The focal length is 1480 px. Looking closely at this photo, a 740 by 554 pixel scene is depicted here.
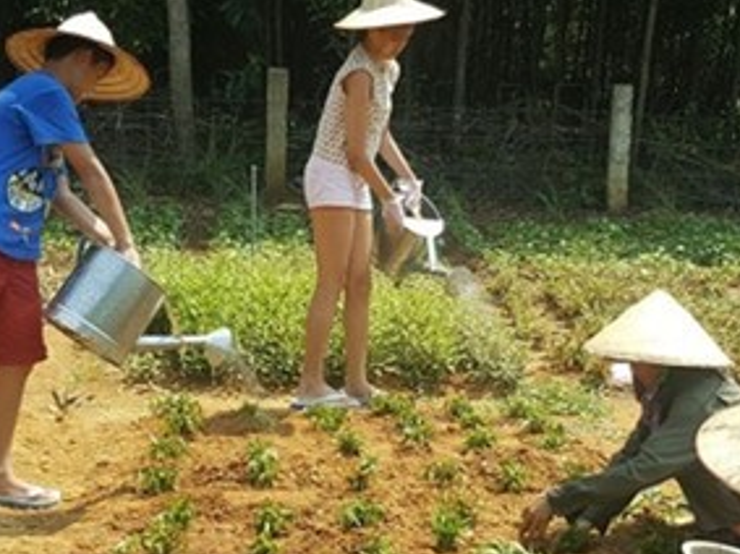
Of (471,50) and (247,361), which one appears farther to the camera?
(471,50)

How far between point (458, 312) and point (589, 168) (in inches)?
235

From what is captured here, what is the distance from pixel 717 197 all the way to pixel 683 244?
232 cm

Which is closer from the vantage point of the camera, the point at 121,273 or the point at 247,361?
the point at 121,273

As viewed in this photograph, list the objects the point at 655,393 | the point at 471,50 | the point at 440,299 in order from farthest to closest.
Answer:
the point at 471,50 > the point at 440,299 > the point at 655,393

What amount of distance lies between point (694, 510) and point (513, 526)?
0.59 meters

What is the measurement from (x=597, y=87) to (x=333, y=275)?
913 cm

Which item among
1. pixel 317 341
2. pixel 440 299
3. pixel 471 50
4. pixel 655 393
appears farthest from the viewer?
pixel 471 50

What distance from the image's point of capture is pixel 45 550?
4.63m

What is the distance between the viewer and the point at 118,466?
5.52 m

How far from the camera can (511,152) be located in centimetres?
1302

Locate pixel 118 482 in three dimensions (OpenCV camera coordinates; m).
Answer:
(-0.89, 0.73, 5.32)

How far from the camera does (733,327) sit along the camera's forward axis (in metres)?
7.92

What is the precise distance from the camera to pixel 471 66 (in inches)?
576

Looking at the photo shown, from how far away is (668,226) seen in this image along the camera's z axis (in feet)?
38.9

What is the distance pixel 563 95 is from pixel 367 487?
10.2 metres

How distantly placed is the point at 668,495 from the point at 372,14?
215cm

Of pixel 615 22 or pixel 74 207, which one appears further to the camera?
pixel 615 22

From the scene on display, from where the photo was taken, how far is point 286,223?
11.1 m

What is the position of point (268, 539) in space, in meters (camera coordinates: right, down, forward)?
(-0.31, 0.80, 4.53)

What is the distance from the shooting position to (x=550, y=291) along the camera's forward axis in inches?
351

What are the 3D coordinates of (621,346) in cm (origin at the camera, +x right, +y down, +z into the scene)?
(73, 20, 427)

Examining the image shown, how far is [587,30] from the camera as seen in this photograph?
48.1 ft
